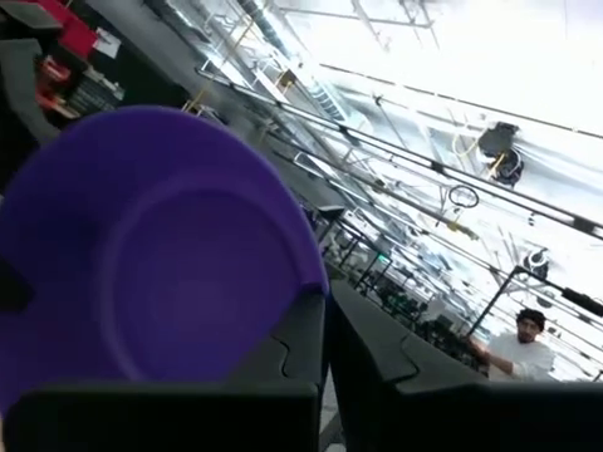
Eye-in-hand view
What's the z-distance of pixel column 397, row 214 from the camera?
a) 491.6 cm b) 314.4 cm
a
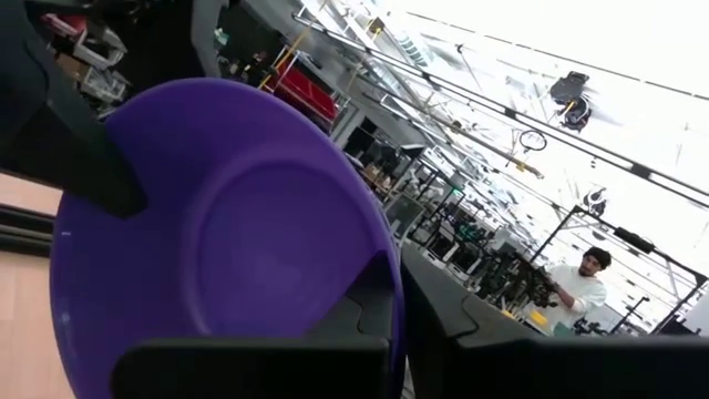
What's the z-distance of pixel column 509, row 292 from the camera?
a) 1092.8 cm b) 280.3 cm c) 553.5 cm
b
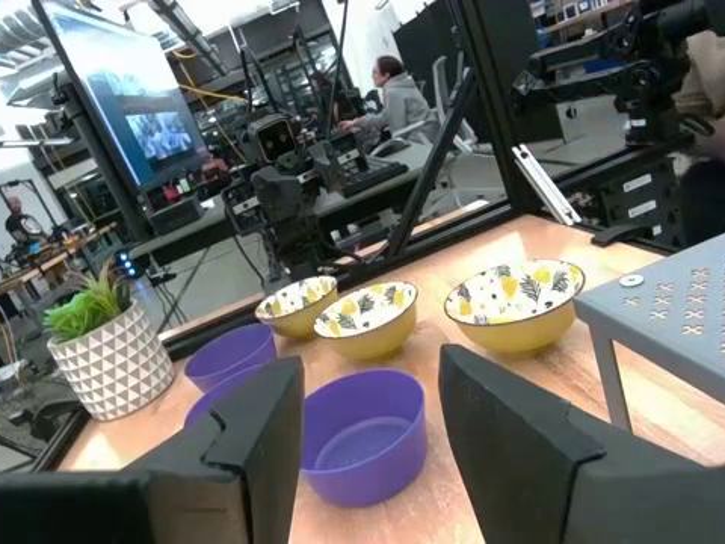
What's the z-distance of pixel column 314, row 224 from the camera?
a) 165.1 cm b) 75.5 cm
b
